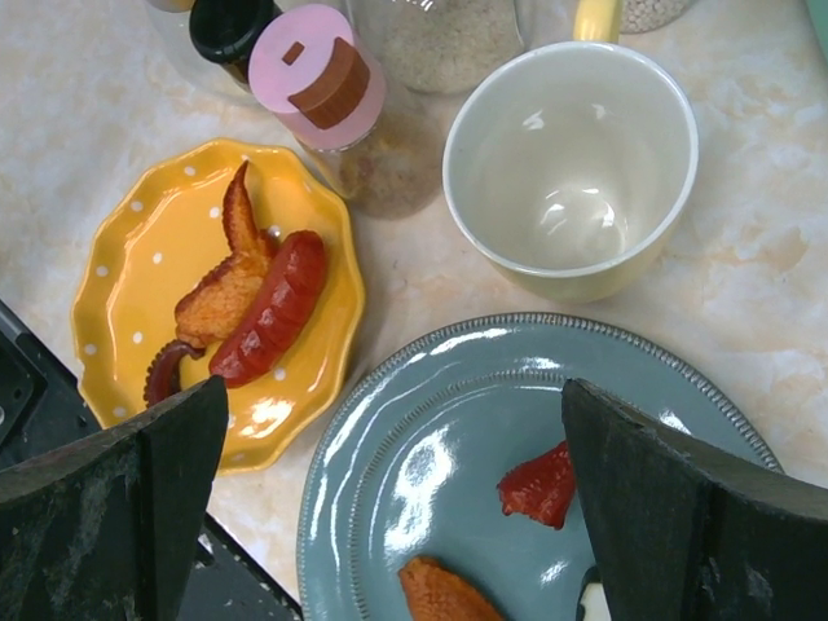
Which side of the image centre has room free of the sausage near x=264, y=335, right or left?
Right
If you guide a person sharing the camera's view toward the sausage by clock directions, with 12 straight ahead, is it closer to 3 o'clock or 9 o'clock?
9 o'clock
